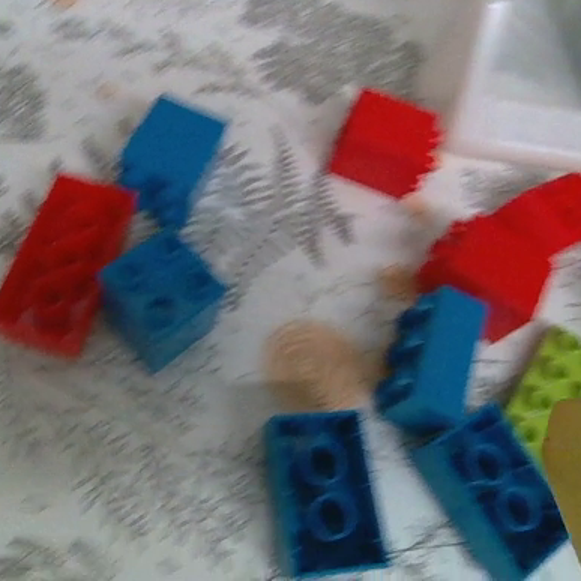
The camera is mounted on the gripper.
In a selfie-style mirrored version of this photo, is the blue lego at x=421, y=397 on the right side? Answer in JSON.
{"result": "no"}
Sweeping a vertical line from the image's left edge toward its right, would it reach the blue lego at x=421, y=397 before the blue four-stud brick at x=170, y=152? Answer in JSON.
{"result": "no"}
